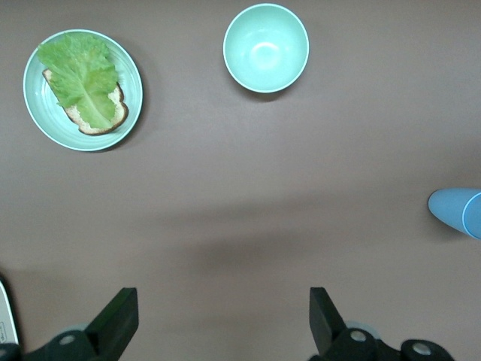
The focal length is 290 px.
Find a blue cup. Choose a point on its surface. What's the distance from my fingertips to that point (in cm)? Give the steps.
Where the fingertips would meet: at (224, 294), depth ≈ 16.4 cm
Blue cup: at (456, 206), depth ≈ 47.1 cm
Ahead = object depth - fingertip depth = 47.1 - 16.4 = 30.7 cm
Right of the fingertips ≈ 35.9 cm
Down from the fingertips ≈ -2.5 cm
Distance = √(ahead² + right² + down²) = √(30.7² + 35.9² + (-2.5)²) = 47.3 cm
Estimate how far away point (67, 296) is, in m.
0.56
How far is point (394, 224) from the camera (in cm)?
55.0
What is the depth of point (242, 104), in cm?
51.8
